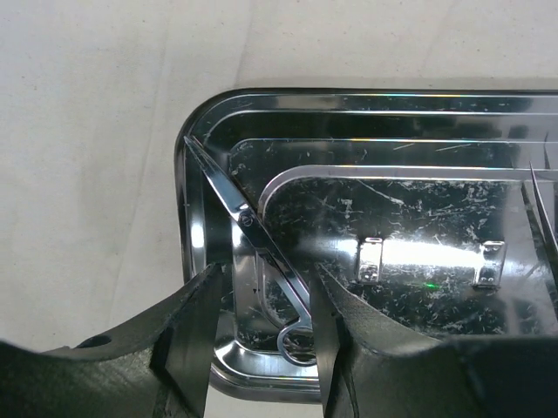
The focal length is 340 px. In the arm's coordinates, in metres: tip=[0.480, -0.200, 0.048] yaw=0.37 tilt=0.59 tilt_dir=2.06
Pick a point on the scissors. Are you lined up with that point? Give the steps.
Scissors: pixel (293, 286)
Where the gripper would land: (271, 247)
Offset right in the picture ≈ 0.011 m
Offset up in the picture ≈ -0.020 m
Picture right, in the arm's axes = (cos(yaw), sin(yaw)) = (cos(0.37), sin(0.37)) = (0.932, 0.362)
Picture up, in the arm's axes = (-sin(yaw), cos(yaw)) = (-0.362, 0.932)
Move = offset right × picture right + offset up × picture up = 0.011 × (0.932, 0.362) + (-0.020) × (-0.362, 0.932) = (0.017, -0.015) m
Goal = tip + move = (0.480, -0.200) + (0.017, -0.015) = (0.497, -0.215) m
Length of the move = √(0.017² + (-0.015)²) = 0.023 m
Lined up (within 0.02 m)? 0.023 ≥ 0.02, so no
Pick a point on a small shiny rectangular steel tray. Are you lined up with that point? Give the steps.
Small shiny rectangular steel tray: pixel (394, 192)
Where the gripper would land: (271, 247)
Offset right in the picture ≈ 0.059 m
Offset up in the picture ≈ 0.030 m
Picture right, in the arm's axes = (cos(yaw), sin(yaw)) = (cos(0.37), sin(0.37)) = (0.932, 0.362)
Picture up, in the arm's axes = (-sin(yaw), cos(yaw)) = (-0.362, 0.932)
Move = offset right × picture right + offset up × picture up = 0.059 × (0.932, 0.362) + 0.030 × (-0.362, 0.932) = (0.044, 0.049) m
Goal = tip + move = (0.480, -0.200) + (0.044, 0.049) = (0.524, -0.151) m
Length of the move = √(0.044² + 0.049²) = 0.066 m
Lined up (within 0.02 m)? 0.066 ≥ 0.02, so no
